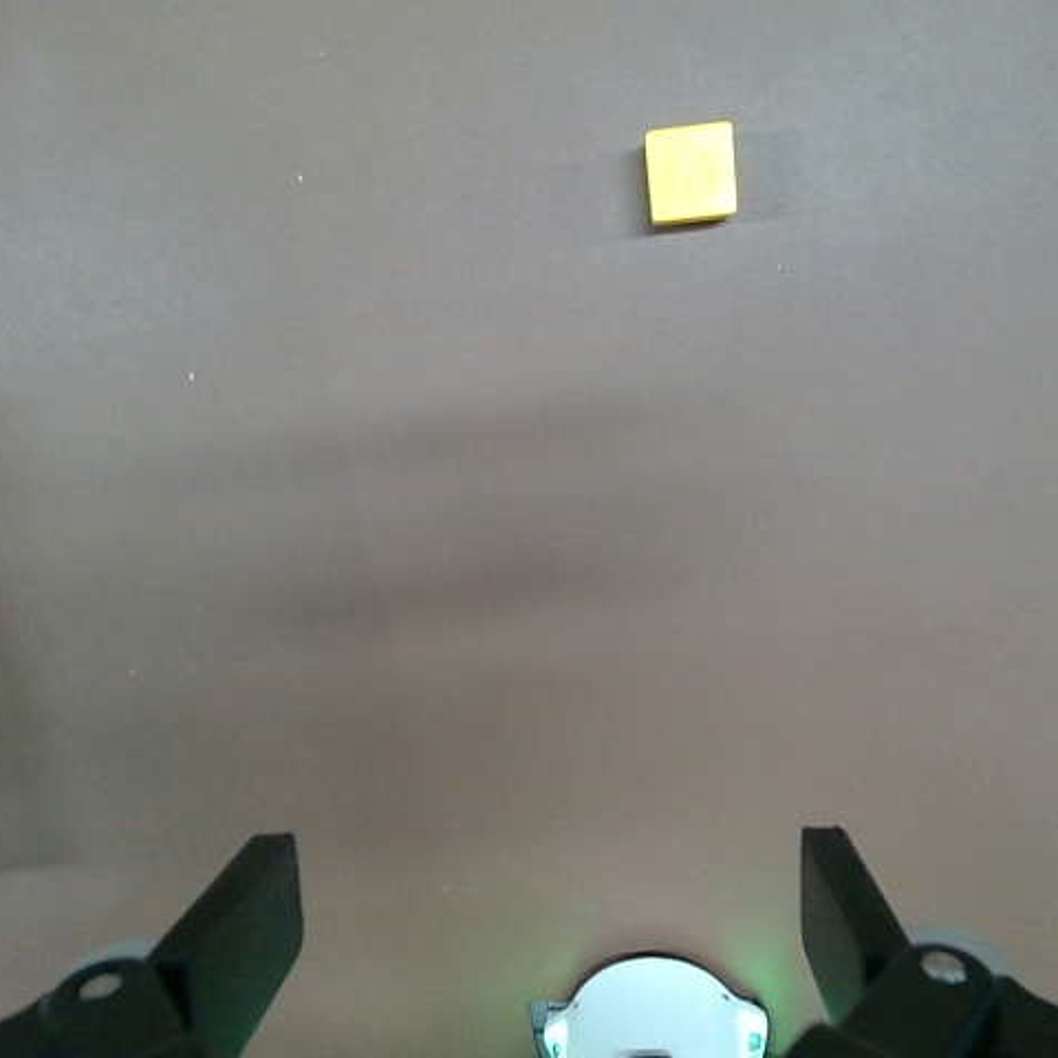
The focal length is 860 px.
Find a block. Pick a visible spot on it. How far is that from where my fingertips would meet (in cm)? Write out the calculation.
Where the fingertips would meet: at (551, 843), depth ≈ 16.4 cm
Block: at (693, 181), depth ≈ 49.0 cm
Ahead = object depth - fingertip depth = 49.0 - 16.4 = 32.6 cm
Right of the fingertips ≈ 6.0 cm
Down from the fingertips ≈ -26.2 cm
Distance = √(ahead² + right² + down²) = √(32.6² + 6.0² + (-26.2)²) = 42.3 cm
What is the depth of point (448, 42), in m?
0.52
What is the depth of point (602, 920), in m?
0.70
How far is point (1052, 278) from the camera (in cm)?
53.7
